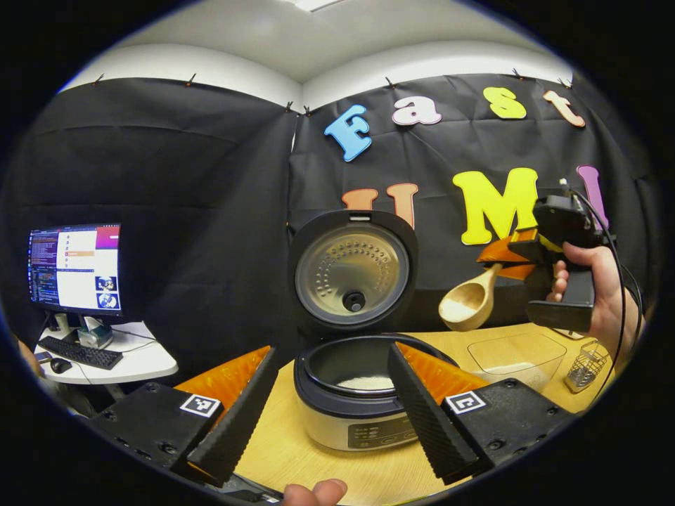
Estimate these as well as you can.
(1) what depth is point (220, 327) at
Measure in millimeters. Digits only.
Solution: 753
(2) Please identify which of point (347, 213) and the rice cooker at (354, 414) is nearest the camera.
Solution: rice cooker at (354, 414)
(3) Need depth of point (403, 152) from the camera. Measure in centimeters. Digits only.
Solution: 78.3
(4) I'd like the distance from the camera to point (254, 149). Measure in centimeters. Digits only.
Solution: 88.1
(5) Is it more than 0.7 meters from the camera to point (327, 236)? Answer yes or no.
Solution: no
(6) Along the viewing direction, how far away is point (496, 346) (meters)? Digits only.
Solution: 0.456
